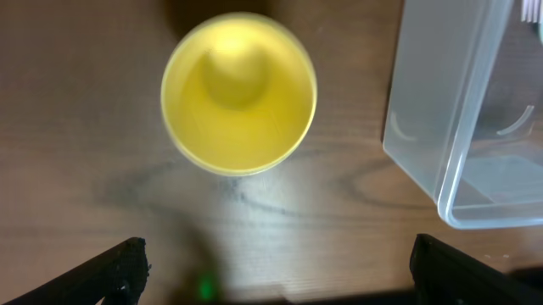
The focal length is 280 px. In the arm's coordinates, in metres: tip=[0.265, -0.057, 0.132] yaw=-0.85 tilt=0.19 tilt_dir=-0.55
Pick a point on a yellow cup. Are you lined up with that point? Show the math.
Yellow cup: at (238, 94)
Spot straight below the gripper: (253, 173)
Gap right in the picture ≈ -0.002 m
Gap up in the picture ≈ 0.027 m
Picture right, in the arm's axes = (cos(yaw), sin(yaw)) = (cos(-0.85), sin(-0.85)) = (0.660, -0.751)
Picture up, in the arm's axes = (-sin(yaw), cos(yaw)) = (0.751, 0.660)
Move = gap right · picture right + gap up · picture up = -0.002 · (0.660, -0.751) + 0.027 · (0.751, 0.660) = (0.019, 0.019) m
Goal = tip + move = (0.265, -0.057) + (0.019, 0.019) = (0.284, -0.038) m
Distance to move = √(0.019² + 0.019²) = 0.027 m
Lined up (within 0.02 m)? 0.027 ≥ 0.02, so no
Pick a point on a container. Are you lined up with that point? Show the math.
Container: at (462, 141)
Spot straight below the gripper: (253, 173)
Gap right in the picture ≈ 0.120 m
Gap up in the picture ≈ 0.014 m
Picture right, in the arm's axes = (cos(yaw), sin(yaw)) = (cos(-0.85), sin(-0.85)) = (0.660, -0.751)
Picture up, in the arm's axes = (-sin(yaw), cos(yaw)) = (0.751, 0.660)
Move = gap right · picture right + gap up · picture up = 0.120 · (0.660, -0.751) + 0.014 · (0.751, 0.660) = (0.090, -0.081) m
Goal = tip + move = (0.265, -0.057) + (0.090, -0.081) = (0.355, -0.138) m
Distance to move = √(0.090² + (-0.081)²) = 0.121 m
Lined up (within 0.02 m)? 0.121 ≥ 0.02, so no
